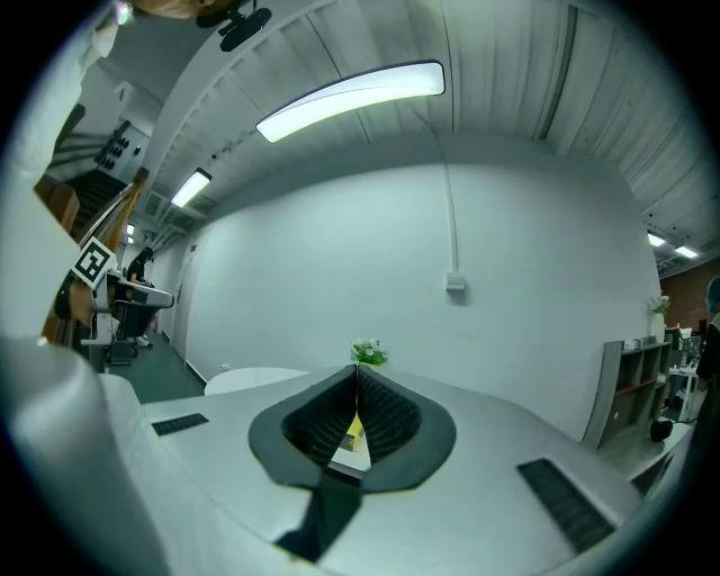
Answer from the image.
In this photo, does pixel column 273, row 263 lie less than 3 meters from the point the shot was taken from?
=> Yep.
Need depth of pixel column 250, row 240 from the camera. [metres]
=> 1.52
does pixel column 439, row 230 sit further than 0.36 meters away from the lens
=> Yep.
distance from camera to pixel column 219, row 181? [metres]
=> 1.76
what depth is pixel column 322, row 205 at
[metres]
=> 1.24
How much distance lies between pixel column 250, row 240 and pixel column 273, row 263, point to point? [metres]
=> 0.54
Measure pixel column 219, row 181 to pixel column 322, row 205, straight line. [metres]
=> 1.94
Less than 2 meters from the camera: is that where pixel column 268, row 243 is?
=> Yep.
